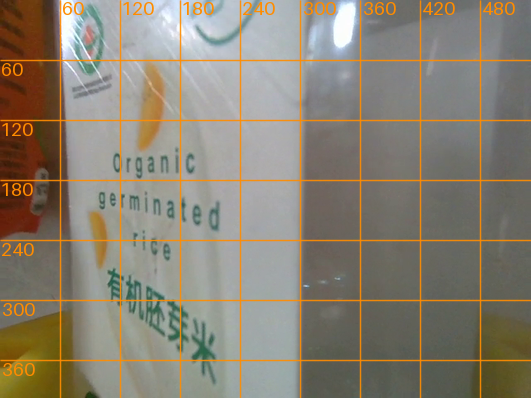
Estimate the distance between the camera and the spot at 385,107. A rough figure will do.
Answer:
11 centimetres
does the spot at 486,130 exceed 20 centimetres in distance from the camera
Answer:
no
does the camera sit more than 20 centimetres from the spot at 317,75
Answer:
no
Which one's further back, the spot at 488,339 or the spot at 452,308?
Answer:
the spot at 452,308
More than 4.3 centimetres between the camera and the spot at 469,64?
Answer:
yes
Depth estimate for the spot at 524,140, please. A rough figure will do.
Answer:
10 centimetres
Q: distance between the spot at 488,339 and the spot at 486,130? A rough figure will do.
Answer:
7 centimetres
